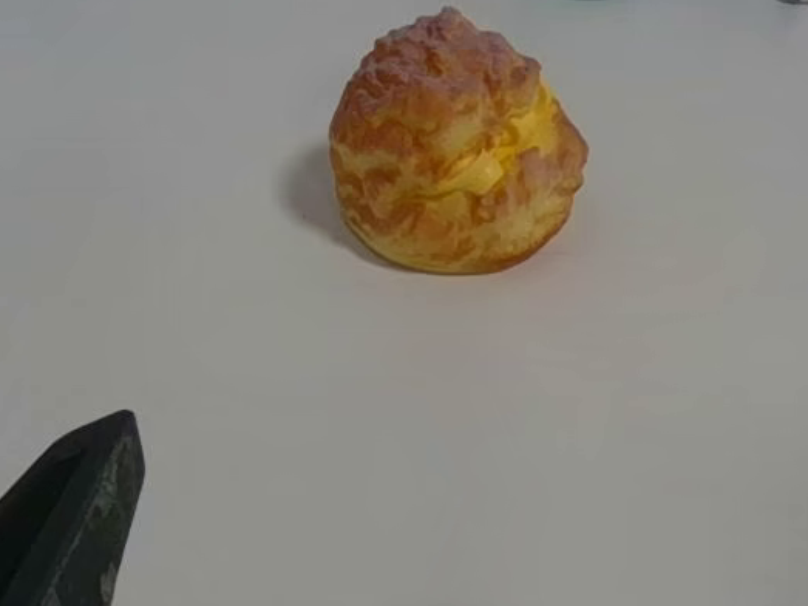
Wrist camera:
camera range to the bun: 28 cm
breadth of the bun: 8 cm
